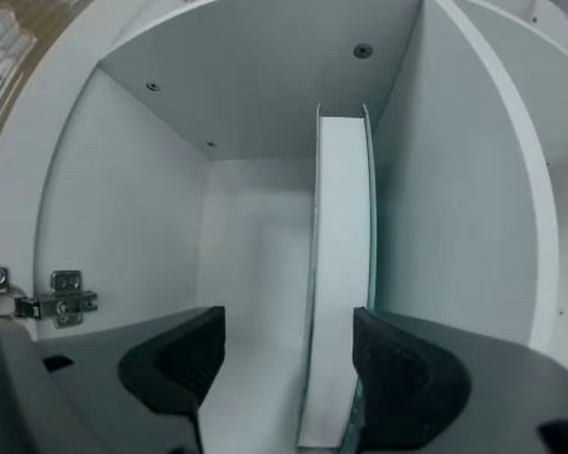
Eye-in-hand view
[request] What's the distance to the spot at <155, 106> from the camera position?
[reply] The camera is 6.7 in from the spot at <155, 106>.
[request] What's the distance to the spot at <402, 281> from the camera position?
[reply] The camera is 4.8 in from the spot at <402, 281>.
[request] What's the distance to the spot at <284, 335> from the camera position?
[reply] The camera is 10.1 in from the spot at <284, 335>.
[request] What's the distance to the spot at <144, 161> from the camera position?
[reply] The camera is 7.3 in from the spot at <144, 161>.
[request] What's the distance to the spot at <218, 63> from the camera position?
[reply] The camera is 5.0 in from the spot at <218, 63>.
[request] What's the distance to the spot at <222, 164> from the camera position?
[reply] The camera is 12.1 in from the spot at <222, 164>.
